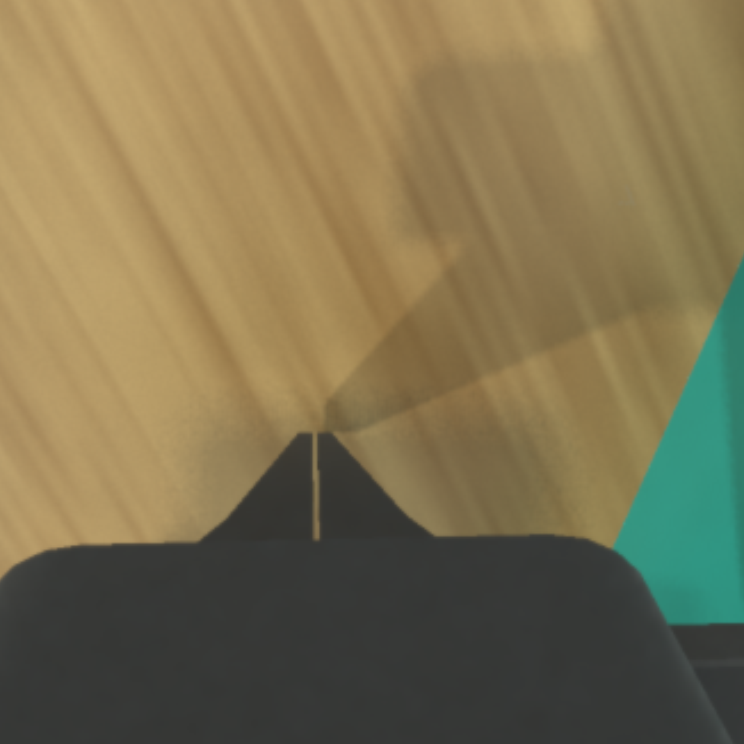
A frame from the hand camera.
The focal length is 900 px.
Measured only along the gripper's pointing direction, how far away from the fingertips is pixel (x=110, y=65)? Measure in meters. Close to 0.009 m.
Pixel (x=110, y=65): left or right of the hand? The answer is left.
